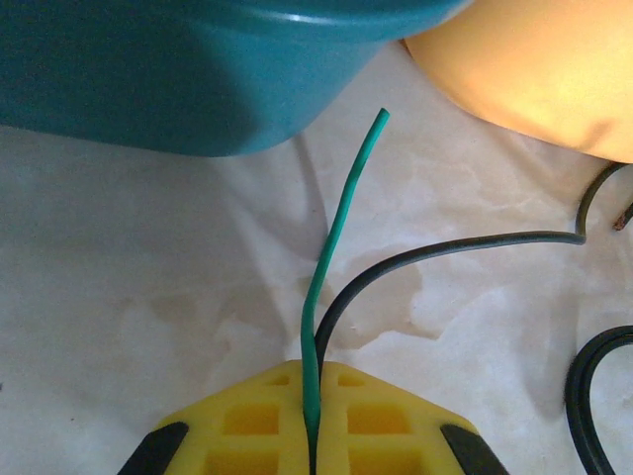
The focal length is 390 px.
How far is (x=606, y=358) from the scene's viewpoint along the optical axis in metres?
0.138

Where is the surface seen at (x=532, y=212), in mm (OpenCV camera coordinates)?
(82, -11, 143)

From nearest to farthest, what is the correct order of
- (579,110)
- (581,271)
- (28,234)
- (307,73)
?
(307,73), (28,234), (579,110), (581,271)

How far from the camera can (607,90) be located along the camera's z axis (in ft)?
0.356

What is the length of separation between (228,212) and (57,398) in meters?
0.056

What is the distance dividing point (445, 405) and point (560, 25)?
0.103 metres

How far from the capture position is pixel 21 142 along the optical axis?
0.293 ft

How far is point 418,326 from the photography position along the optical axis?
0.114 meters

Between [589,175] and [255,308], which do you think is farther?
[589,175]

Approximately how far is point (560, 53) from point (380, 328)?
0.086 m

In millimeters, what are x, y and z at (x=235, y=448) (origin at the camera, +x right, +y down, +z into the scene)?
(-11, 32, 59)

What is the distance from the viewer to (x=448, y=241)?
126 millimetres

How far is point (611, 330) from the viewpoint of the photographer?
138mm

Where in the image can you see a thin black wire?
(475, 239)

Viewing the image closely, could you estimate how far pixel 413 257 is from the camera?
0.120m

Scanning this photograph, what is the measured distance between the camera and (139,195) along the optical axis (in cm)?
9.6

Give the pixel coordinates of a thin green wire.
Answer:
(341, 218)
